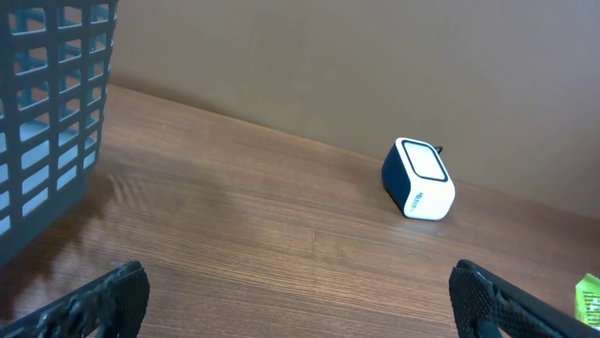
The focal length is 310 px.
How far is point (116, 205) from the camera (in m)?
0.325
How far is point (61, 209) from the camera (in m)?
0.280
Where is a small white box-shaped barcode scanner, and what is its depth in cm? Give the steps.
Pixel: (417, 182)
Endpoints: (393, 146), (443, 216)
Apparent size = √((443 - 393)² + (216 - 146)²) = 86 px
True size ≈ 13.9 cm
Distance = focal length × true size / apparent size = 310 × 13.9 / 86 = 50.1 cm
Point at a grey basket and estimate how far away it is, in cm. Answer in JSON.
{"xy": [54, 31], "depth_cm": 18.9}
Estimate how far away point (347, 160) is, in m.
0.597
